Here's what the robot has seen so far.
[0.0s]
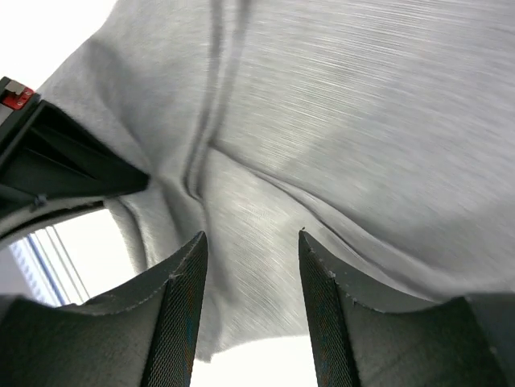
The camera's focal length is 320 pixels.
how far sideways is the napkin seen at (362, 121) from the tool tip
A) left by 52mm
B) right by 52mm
B
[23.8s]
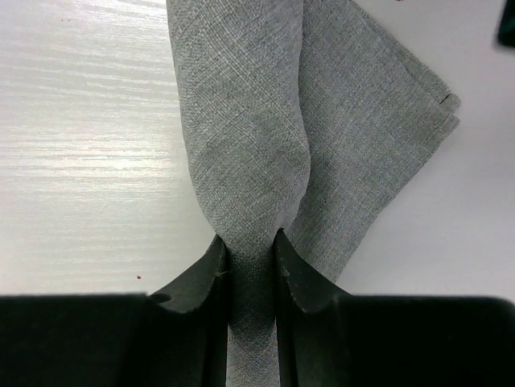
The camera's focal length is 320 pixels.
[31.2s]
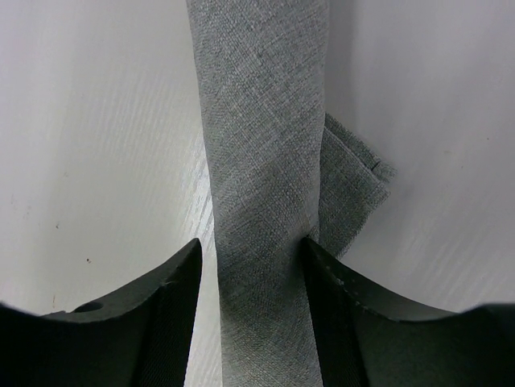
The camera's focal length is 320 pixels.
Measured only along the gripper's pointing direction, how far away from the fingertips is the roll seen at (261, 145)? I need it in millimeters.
10mm
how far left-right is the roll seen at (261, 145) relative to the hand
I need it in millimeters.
right by 4mm
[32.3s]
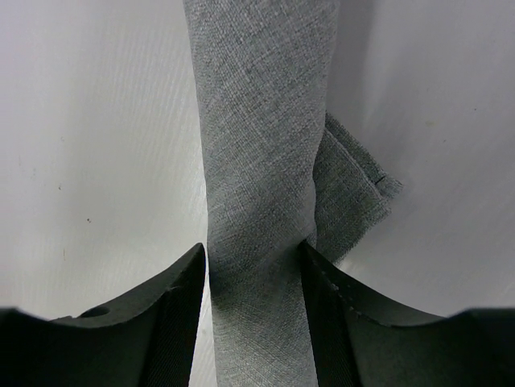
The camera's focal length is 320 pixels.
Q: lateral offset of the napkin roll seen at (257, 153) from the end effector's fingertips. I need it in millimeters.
right by 3mm
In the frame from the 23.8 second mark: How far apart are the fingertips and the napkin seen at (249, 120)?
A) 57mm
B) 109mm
A
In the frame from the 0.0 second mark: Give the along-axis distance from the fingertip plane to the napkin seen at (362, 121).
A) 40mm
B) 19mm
A
